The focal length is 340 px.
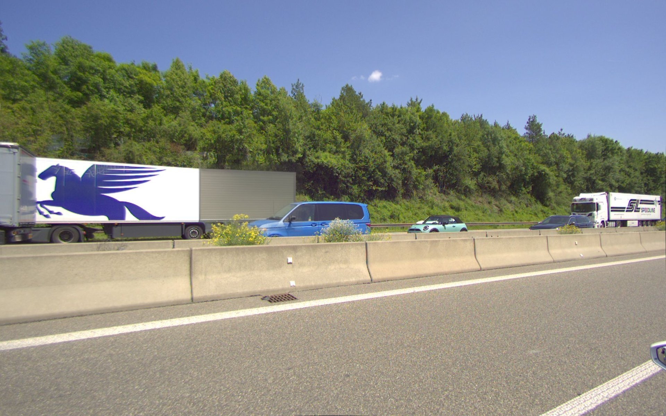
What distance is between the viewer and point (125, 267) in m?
5.11

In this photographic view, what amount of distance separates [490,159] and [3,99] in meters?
58.2

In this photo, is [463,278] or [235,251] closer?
[235,251]

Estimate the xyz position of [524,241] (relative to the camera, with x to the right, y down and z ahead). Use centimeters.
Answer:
(573, 89, 1035)

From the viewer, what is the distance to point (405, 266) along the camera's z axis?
25.4 feet

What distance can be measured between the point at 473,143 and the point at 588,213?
868 inches

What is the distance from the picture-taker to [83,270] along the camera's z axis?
485 centimetres

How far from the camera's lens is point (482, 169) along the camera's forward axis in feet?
185

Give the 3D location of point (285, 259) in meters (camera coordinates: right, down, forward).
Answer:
(-0.94, 0.88, 6.39)

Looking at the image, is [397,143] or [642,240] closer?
[642,240]

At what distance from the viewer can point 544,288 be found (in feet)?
21.9

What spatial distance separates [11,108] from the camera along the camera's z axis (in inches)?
1200

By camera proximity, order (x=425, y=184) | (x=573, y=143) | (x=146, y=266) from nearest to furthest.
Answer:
(x=146, y=266), (x=425, y=184), (x=573, y=143)

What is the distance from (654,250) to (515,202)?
154 feet

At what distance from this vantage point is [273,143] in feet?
135

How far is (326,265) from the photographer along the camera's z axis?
22.3 feet

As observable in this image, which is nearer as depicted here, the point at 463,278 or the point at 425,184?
the point at 463,278

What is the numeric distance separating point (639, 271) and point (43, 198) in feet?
64.1

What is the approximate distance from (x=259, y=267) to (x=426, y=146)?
4456cm

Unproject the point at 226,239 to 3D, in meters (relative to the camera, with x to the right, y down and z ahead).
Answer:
(-2.21, 0.56, 6.93)

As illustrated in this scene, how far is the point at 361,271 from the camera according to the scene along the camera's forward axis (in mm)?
7105

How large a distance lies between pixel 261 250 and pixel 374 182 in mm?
37802

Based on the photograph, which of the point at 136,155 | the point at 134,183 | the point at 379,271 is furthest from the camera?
the point at 136,155
